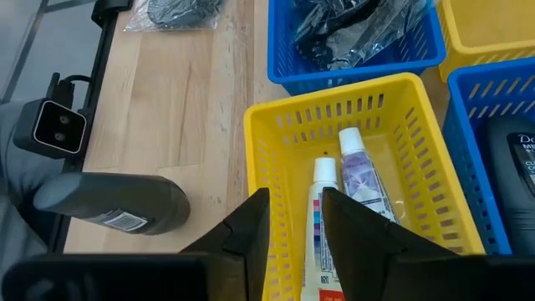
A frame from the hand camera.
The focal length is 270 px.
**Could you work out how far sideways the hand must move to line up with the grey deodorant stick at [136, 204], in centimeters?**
9.2 centimeters to the left

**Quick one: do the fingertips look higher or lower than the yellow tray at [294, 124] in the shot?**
Lower

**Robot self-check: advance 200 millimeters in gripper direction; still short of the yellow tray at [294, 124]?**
No

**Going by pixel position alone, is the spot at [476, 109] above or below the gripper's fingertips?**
Above

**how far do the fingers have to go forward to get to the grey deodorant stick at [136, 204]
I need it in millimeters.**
48 millimeters

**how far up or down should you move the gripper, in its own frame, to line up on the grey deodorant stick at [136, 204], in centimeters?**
3.3 centimeters down

